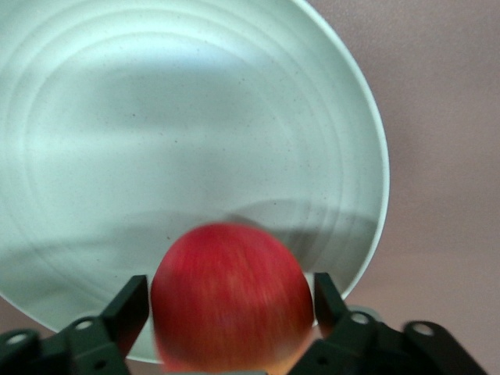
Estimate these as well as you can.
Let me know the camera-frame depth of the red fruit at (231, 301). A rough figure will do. about 11 cm
